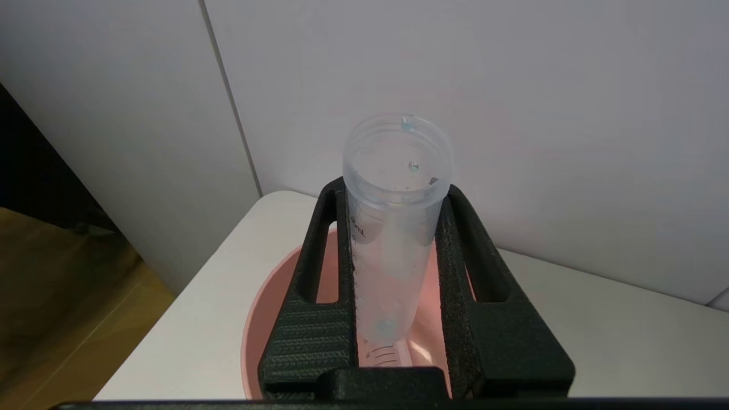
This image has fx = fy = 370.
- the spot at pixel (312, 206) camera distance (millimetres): 368
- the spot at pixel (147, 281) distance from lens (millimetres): 1226
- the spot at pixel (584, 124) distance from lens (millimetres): 222
